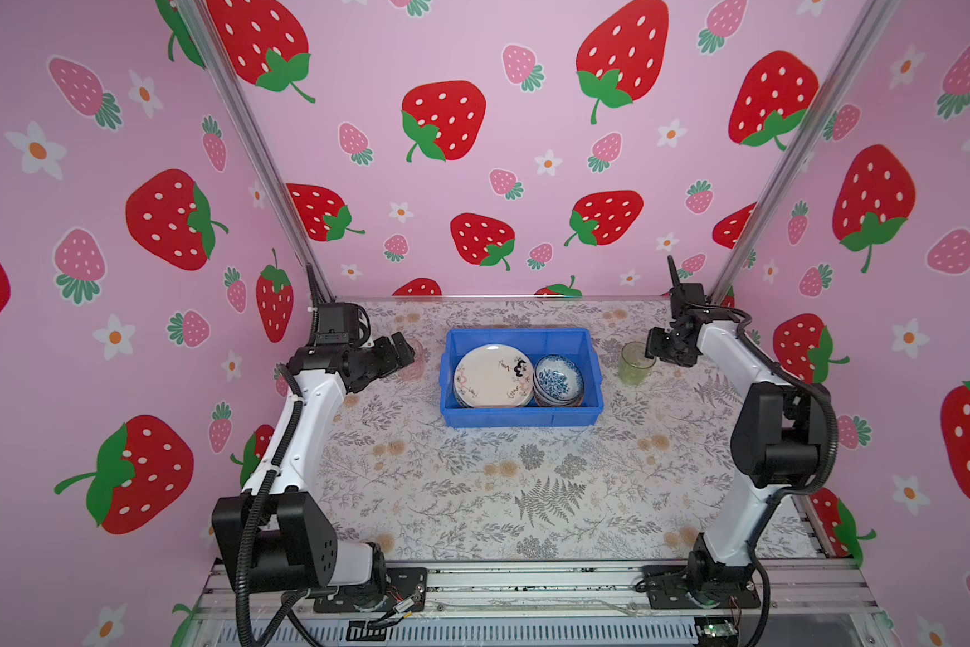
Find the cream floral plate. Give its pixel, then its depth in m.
(487, 376), 1.022 m
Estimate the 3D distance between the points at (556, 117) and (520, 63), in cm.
13.0
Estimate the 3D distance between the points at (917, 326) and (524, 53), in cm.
83.9
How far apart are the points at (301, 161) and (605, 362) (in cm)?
90.2
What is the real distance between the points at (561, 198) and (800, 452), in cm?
74.7
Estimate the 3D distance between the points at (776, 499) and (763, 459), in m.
0.089
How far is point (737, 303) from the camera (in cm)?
118.5
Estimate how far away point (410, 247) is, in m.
1.140
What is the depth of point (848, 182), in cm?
79.6
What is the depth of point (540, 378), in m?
0.943
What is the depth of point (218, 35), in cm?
75.1
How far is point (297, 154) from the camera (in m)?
0.936
